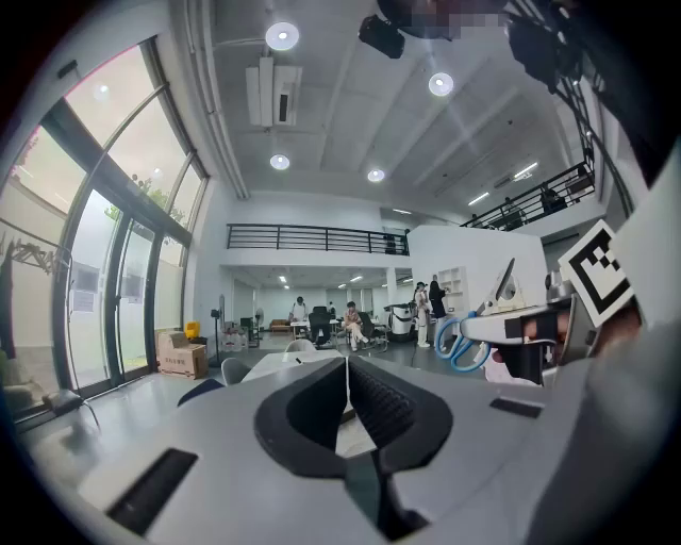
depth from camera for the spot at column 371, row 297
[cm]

733.7

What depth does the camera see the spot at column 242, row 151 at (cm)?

365.6

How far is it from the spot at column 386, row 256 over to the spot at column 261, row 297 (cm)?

540.9

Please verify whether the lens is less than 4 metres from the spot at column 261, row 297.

no

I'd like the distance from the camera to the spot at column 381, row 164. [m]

4.805

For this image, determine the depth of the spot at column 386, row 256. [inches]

197.3

